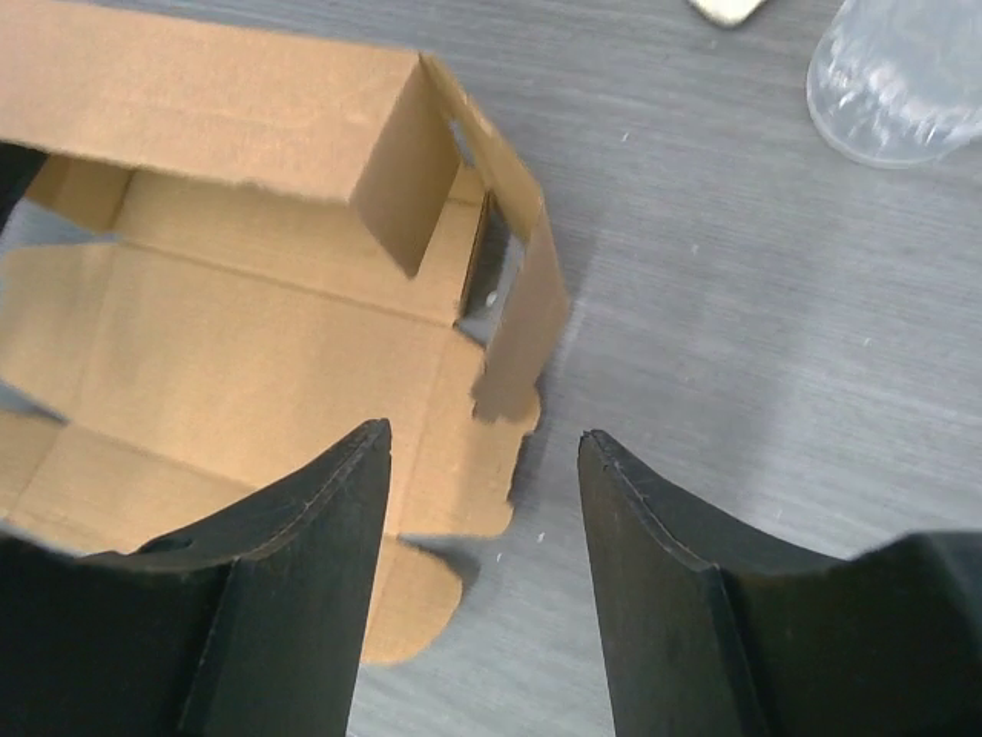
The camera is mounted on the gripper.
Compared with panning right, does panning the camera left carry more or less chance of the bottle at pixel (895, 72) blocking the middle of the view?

Less

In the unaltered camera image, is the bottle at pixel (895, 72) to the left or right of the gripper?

Right

